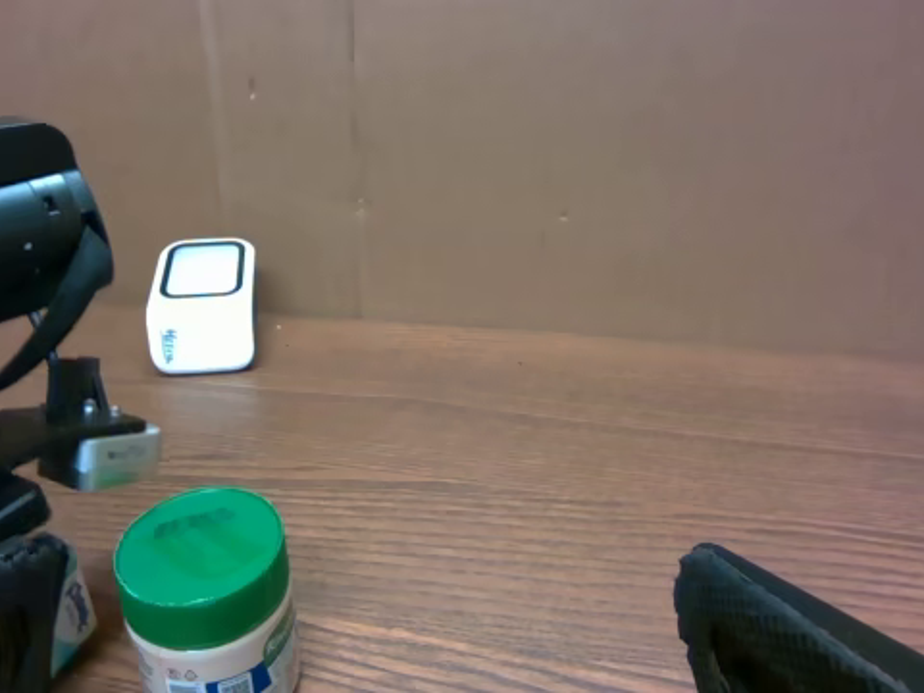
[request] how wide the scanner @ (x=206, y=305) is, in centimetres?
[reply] approx. 9.2 cm
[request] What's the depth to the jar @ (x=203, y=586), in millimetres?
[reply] approx. 226 mm
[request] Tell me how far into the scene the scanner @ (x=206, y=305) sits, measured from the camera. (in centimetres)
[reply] approx. 53.6 cm
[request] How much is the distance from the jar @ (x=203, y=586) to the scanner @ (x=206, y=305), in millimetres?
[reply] approx. 343 mm
